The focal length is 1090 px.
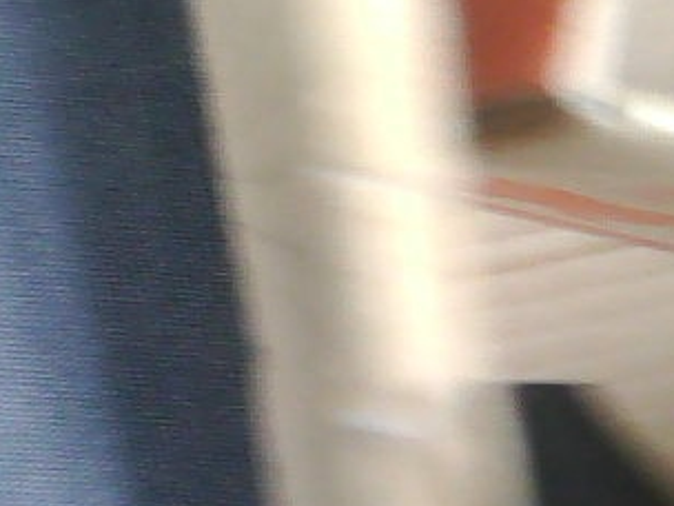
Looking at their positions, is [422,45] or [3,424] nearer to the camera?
[422,45]

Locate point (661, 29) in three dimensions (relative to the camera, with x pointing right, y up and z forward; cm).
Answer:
(7.8, 5.4, 27.8)

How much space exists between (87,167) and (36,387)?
0.056 m

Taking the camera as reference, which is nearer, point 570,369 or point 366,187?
point 366,187

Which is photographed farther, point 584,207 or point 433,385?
point 584,207

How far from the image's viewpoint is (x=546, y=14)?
0.155m

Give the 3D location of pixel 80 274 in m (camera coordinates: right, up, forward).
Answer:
(-0.060, -0.005, 0.254)

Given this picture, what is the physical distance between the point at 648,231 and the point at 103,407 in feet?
0.425

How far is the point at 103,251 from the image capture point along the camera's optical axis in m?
0.250

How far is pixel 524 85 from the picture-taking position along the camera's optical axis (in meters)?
0.155

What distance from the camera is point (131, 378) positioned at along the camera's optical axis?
0.850 ft

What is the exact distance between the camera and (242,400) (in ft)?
0.825

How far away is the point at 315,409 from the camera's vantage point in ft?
0.401

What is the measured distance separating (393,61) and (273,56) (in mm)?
16

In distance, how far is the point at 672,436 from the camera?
0.278 meters

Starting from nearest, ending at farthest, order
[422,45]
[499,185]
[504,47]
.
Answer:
[422,45] → [504,47] → [499,185]

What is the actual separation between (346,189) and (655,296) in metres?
0.193

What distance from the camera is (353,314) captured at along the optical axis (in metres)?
0.107

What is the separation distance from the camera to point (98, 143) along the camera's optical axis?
248mm

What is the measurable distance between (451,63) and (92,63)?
113 mm

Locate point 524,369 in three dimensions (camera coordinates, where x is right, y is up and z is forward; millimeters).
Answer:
(42, -26, 263)

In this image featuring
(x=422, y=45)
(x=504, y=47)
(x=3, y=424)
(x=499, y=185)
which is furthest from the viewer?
(x=3, y=424)
